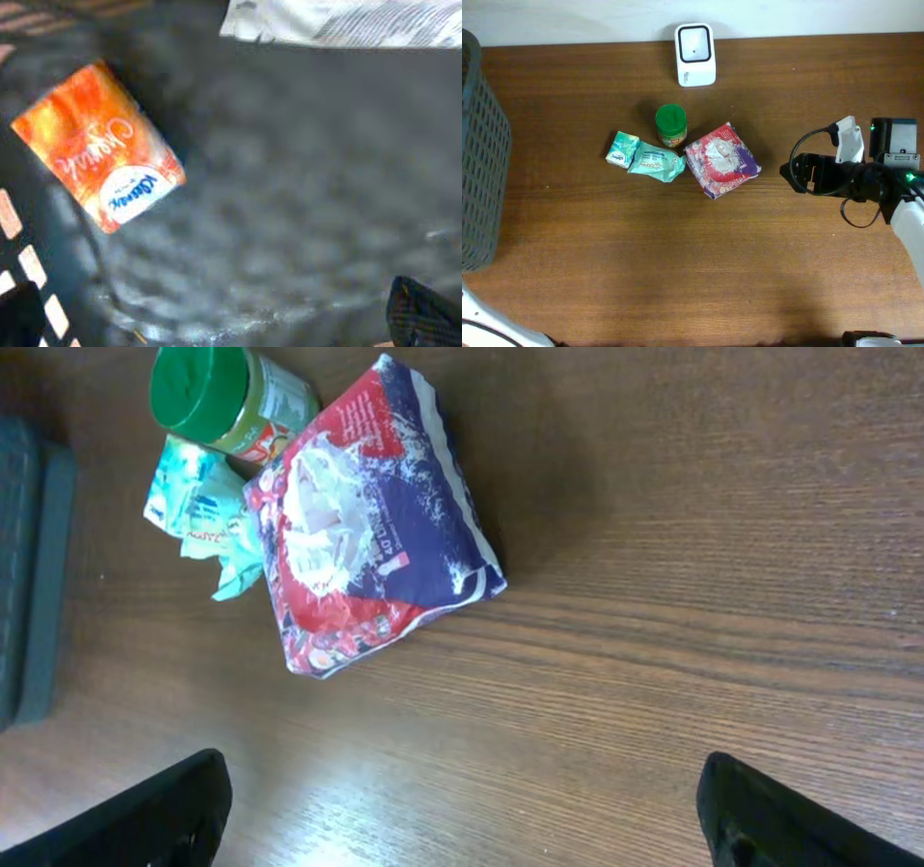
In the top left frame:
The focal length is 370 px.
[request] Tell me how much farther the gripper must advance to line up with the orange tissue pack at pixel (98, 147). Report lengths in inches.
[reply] 3.6 in
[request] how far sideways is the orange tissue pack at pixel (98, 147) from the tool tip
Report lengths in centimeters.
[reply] 5.7 cm left
